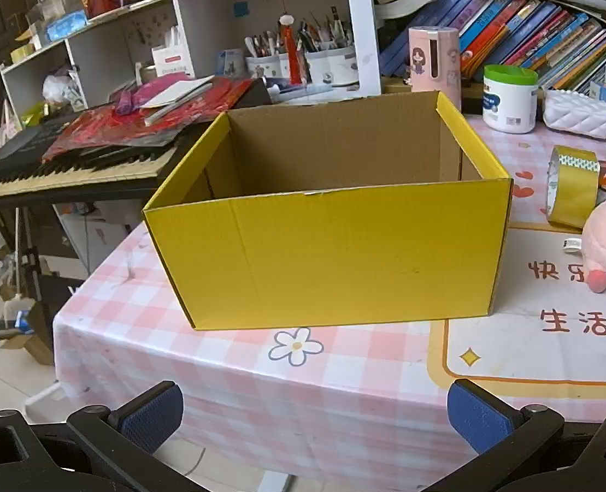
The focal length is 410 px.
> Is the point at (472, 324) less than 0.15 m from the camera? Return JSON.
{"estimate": false}
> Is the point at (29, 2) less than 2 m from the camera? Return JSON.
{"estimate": true}
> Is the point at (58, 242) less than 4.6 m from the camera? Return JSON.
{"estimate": true}
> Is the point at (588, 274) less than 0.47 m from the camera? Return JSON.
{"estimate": true}
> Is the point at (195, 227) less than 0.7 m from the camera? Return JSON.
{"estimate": true}
